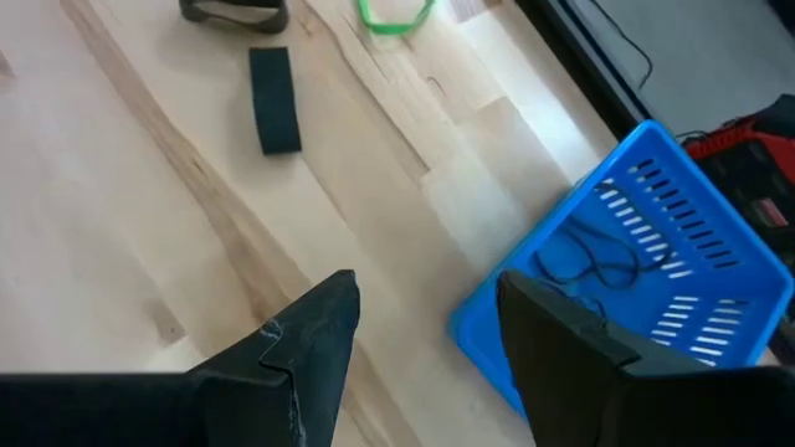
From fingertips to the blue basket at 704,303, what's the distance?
Roughly 0.201 m.
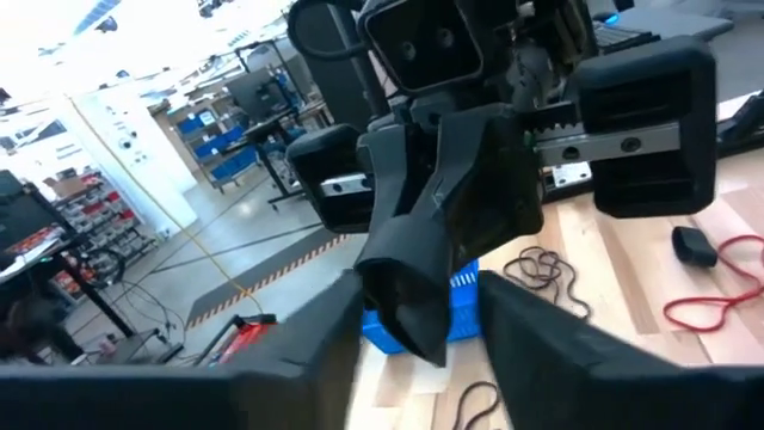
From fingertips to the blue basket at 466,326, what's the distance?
Roughly 0.335 m.
